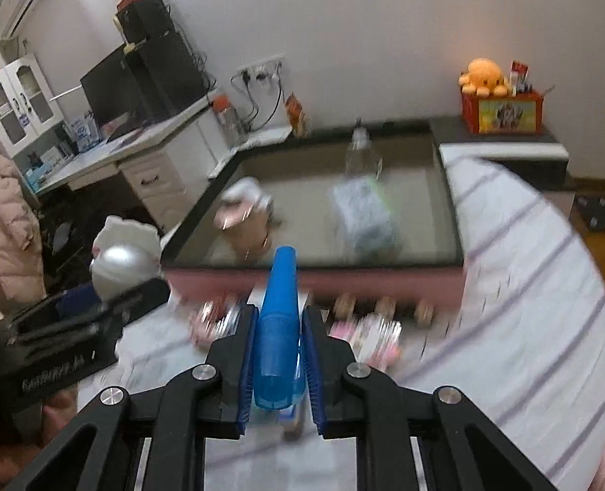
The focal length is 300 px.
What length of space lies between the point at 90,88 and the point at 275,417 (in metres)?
1.92

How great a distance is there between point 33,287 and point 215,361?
5.826 ft

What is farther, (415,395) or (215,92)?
(215,92)

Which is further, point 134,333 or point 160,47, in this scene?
point 160,47

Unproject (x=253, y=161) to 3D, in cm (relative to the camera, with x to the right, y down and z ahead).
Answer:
(-7.3, -12.6, 44.0)

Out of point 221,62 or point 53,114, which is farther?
point 53,114

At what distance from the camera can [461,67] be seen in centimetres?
97.6

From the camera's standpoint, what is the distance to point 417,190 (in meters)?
0.33

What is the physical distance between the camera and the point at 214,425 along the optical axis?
0.205 ft

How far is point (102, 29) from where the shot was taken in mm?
1140

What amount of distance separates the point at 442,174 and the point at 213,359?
0.876ft

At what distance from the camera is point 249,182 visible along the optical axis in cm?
36.4

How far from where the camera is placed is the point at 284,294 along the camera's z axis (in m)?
0.13

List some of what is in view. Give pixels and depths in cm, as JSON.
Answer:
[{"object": "slim plastic case", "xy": [279, 325], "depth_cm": 11.0}]

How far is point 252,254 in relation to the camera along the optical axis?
1.057 ft

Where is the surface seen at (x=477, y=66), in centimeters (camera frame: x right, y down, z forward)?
(64.8, -63.4, 82.0)

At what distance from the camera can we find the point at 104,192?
2.11 metres

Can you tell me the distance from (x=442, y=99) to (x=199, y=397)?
4.542ft
